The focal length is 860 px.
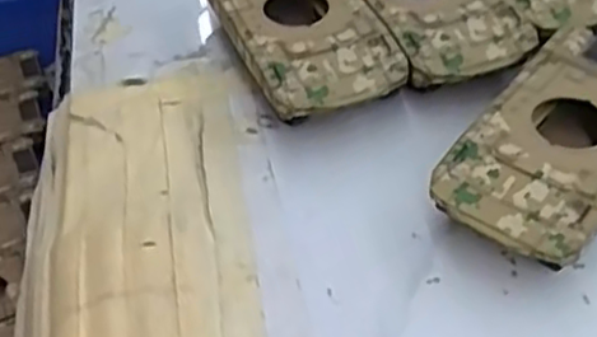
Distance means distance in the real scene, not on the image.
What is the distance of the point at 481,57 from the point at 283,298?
0.114 meters

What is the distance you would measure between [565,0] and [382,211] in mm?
116

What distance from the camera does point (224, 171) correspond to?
0.297m

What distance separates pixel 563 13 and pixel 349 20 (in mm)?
81

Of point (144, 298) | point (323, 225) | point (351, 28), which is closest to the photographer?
point (144, 298)

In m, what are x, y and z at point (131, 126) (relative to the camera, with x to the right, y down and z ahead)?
(-0.061, -0.015, 0.314)

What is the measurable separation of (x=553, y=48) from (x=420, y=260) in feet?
0.305

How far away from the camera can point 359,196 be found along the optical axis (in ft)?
0.948

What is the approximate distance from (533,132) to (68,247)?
153 millimetres

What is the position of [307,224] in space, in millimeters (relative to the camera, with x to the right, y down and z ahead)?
(3, 18, 279)

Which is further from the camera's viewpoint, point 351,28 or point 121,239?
point 351,28

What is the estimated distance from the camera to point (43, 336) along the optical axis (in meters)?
0.251

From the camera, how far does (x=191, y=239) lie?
0.271 metres

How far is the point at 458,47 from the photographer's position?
1.012ft

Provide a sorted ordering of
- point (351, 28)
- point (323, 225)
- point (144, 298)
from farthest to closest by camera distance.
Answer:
point (351, 28) → point (323, 225) → point (144, 298)

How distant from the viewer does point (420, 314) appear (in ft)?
0.839

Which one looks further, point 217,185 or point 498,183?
point 217,185

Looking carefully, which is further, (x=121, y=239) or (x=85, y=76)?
(x=85, y=76)

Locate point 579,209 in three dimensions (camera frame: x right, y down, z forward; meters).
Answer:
(0.082, 0.012, 0.251)

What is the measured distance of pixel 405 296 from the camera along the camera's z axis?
26.0 cm

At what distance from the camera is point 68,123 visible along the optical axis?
31.8cm

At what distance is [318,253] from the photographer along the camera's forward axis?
0.271 m

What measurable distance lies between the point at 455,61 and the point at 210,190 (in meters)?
0.097
